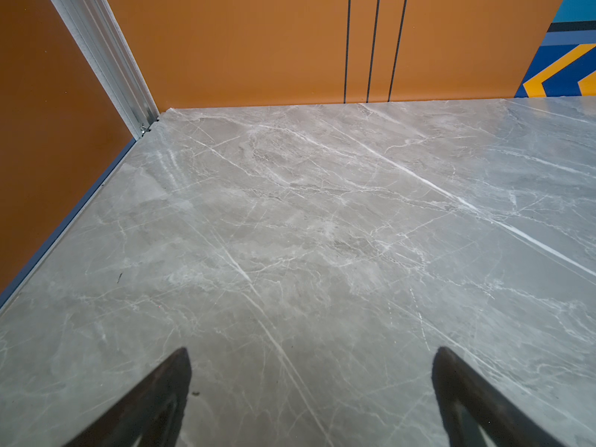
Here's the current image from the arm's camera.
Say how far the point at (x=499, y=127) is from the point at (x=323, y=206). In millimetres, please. 276 mm
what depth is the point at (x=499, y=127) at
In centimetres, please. 31.7 cm
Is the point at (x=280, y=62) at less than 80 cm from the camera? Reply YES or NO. YES
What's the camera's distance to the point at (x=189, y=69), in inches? 15.8 in
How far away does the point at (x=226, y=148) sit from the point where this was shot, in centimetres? 33.6 cm
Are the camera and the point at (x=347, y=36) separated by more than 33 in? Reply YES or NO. NO
